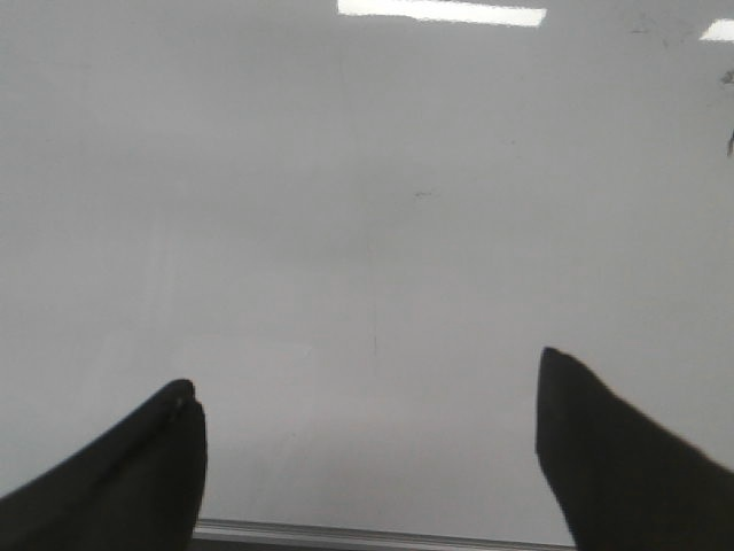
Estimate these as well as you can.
**Question:** Compare the depth of the spot at (145, 444) and the spot at (700, 524); which is closer to the camera? Use a full sentence.
**Answer:** Of the spot at (145, 444) and the spot at (700, 524), nearest the camera position is the spot at (700, 524).

**Question:** How far from the camera would you say the spot at (627, 214) is? Tell me briefly.
**Answer:** The scene depth at the spot at (627, 214) is 30.6 cm.

**Question:** What is the true 3D distance from the spot at (145, 444) to the spot at (733, 181)? Use a full sentence.
**Answer:** Going straight from the spot at (145, 444) to the spot at (733, 181) covers 31.6 cm.

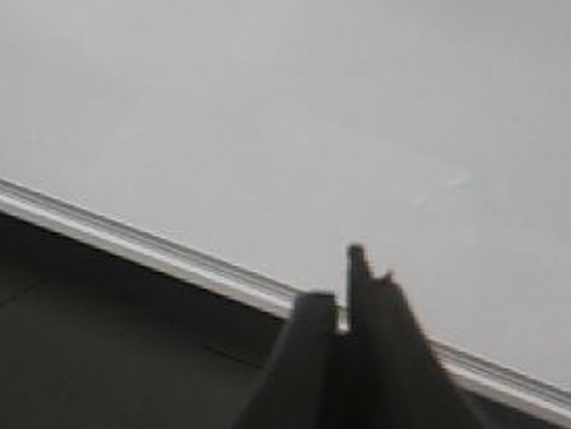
**Question:** Compare the depth of the spot at (281, 134) and the spot at (132, 342); which is closer to the camera? Use a full sentence.
**Answer:** Of the spot at (281, 134) and the spot at (132, 342), nearest the camera position is the spot at (281, 134).

**Question:** How far from the camera would you say the spot at (86, 72) is? Tell me briefly.
**Answer:** The scene depth at the spot at (86, 72) is 48.6 cm.

**Question:** What is the true 3D distance from the spot at (281, 134) to the spot at (530, 375)? Use a full sentence.
**Answer:** Going straight from the spot at (281, 134) to the spot at (530, 375) covers 15.8 cm.

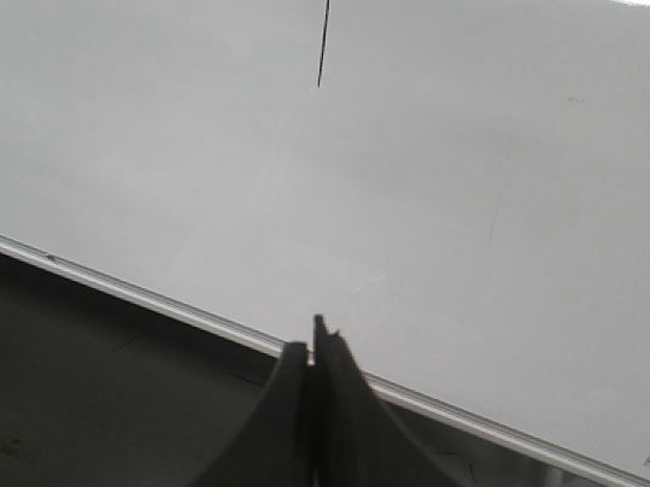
**Question:** Compare the depth of the spot at (618, 248) and the spot at (485, 385); which is closer to the camera? Use a full sentence.
**Answer:** Of the spot at (618, 248) and the spot at (485, 385), nearest the camera position is the spot at (618, 248).

**Question:** How far from the camera would you say the spot at (516, 410) is? Tell me briefly.
**Answer:** The scene depth at the spot at (516, 410) is 45.9 cm.

**Question:** What is the true 3D distance from the spot at (170, 370) to the spot at (119, 228)? Use a full sentence.
**Answer:** Going straight from the spot at (170, 370) to the spot at (119, 228) covers 76.6 cm.

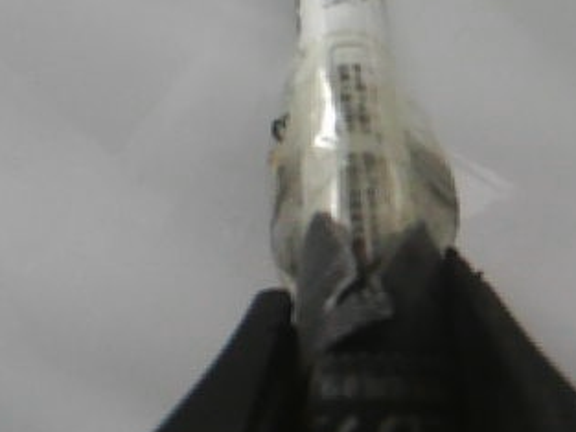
**Question:** Compare the depth of the spot at (166, 118) and the spot at (444, 238); which is closer to the camera? Use a full sentence.
**Answer:** Of the spot at (166, 118) and the spot at (444, 238), nearest the camera position is the spot at (444, 238).

**Question:** How far from the camera would you say the spot at (236, 284) is? Tell me briefly.
**Answer:** The scene depth at the spot at (236, 284) is 26.3 cm.

**Question:** What is the true 3D distance from the spot at (166, 118) to the spot at (490, 157)? Use a full sentence.
**Answer:** Going straight from the spot at (166, 118) to the spot at (490, 157) covers 8.6 cm.

